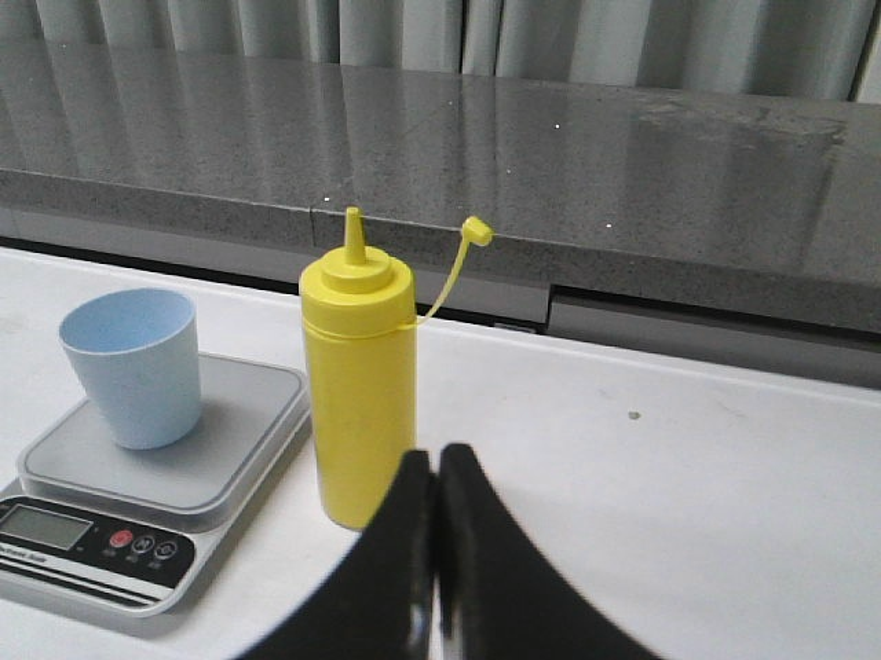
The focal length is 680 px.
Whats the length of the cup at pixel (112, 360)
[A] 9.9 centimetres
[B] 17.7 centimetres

[A] 9.9 centimetres

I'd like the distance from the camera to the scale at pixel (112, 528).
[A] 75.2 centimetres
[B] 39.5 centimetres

[B] 39.5 centimetres

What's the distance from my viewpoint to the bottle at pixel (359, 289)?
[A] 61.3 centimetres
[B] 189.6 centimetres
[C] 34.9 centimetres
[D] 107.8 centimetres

[C] 34.9 centimetres

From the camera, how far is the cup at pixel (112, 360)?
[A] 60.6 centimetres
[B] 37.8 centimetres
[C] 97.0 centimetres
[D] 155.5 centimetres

[B] 37.8 centimetres

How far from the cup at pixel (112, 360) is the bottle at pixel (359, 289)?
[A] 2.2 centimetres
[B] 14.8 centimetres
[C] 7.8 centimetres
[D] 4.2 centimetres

[B] 14.8 centimetres

